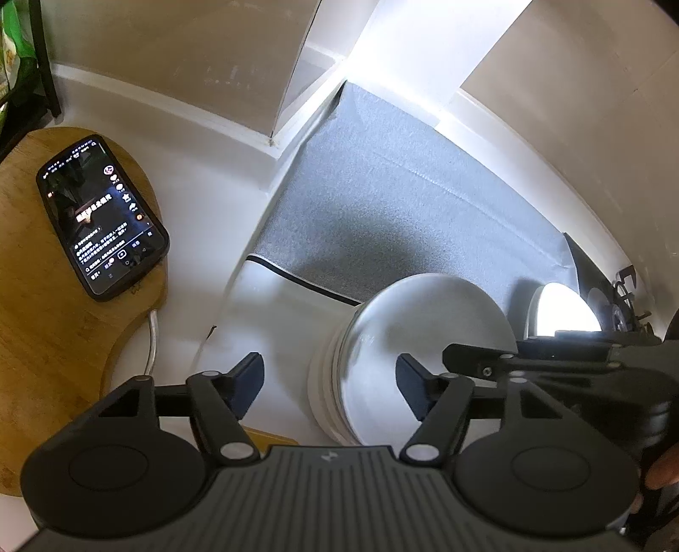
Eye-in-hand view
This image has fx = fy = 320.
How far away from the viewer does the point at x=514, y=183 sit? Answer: 49.1 cm
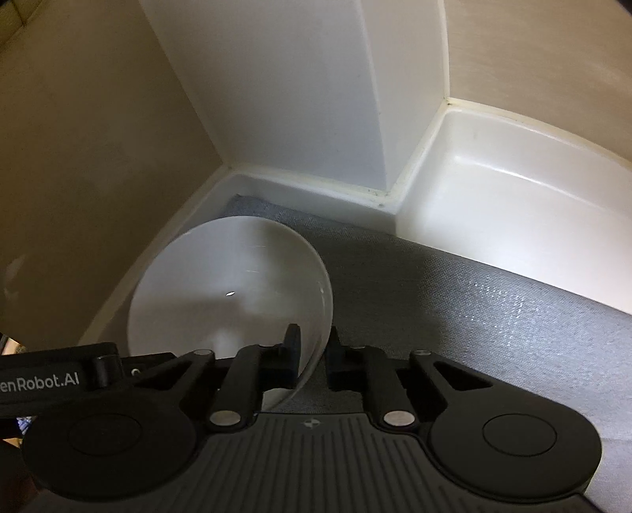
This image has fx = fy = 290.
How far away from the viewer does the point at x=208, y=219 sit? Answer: 23.9 cm
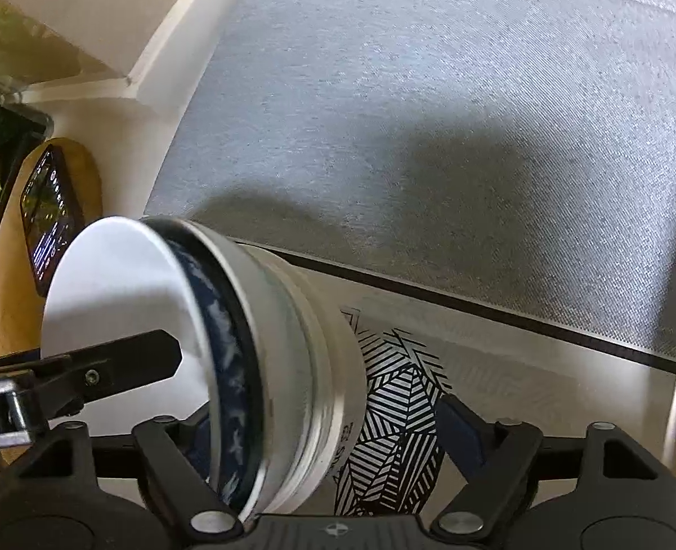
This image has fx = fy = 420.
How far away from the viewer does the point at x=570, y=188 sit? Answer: 16.1 cm
